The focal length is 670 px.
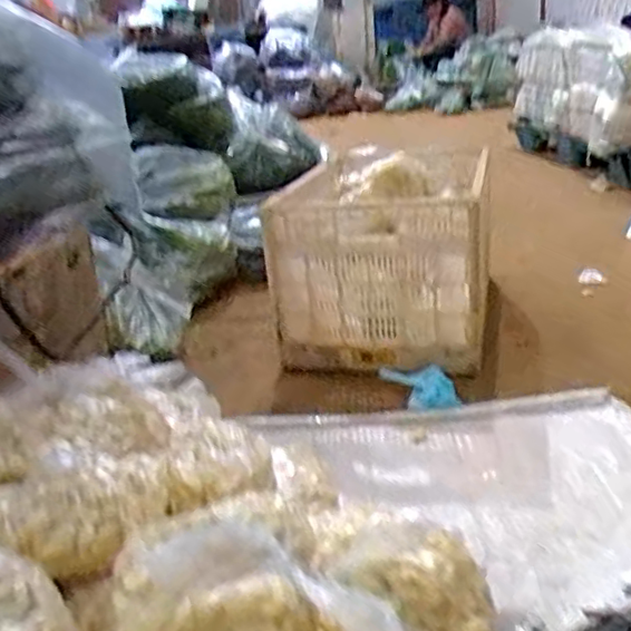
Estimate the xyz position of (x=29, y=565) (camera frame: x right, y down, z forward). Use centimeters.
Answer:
(-21.2, 18.6, 49.5)

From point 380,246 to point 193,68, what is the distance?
1162 mm

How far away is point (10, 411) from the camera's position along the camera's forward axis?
0.640 meters

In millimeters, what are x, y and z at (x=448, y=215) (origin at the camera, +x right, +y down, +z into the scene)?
(210, -157, 1051)

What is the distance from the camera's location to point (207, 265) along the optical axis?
156.2 centimetres

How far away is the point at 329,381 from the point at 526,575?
50.7cm

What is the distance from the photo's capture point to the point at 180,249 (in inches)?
57.37

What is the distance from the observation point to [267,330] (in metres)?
1.430

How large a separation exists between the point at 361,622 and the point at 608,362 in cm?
116.5

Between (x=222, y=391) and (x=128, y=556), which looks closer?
(x=128, y=556)

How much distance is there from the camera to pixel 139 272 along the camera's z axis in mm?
1275

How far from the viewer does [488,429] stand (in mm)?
981

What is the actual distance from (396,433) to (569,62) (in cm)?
211.7

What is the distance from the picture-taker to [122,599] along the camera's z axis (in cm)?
48.0

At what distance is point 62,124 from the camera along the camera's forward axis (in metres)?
0.802

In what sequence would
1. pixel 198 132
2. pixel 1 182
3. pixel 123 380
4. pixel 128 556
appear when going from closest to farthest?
pixel 128 556 → pixel 1 182 → pixel 123 380 → pixel 198 132

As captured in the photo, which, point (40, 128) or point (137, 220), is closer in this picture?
point (40, 128)

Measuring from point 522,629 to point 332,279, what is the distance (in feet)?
2.193

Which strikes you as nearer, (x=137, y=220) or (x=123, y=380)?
(x=123, y=380)

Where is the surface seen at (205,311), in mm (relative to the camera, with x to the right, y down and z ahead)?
(-245, -9, 1489)

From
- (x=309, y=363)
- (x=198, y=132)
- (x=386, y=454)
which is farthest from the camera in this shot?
(x=198, y=132)

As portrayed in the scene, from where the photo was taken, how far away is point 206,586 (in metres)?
0.487

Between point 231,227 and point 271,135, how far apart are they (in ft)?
1.525
